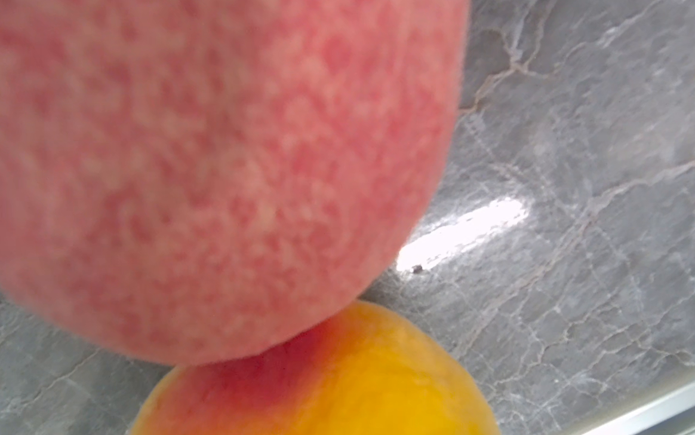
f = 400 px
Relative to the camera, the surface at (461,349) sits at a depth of 0.122 meters.
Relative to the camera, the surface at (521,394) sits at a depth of 0.129 meters.
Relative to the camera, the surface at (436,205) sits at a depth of 0.113 meters.
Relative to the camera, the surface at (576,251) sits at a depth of 0.123 meters.
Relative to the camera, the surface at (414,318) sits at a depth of 0.117 meters.
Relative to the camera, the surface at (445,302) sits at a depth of 0.118 meters.
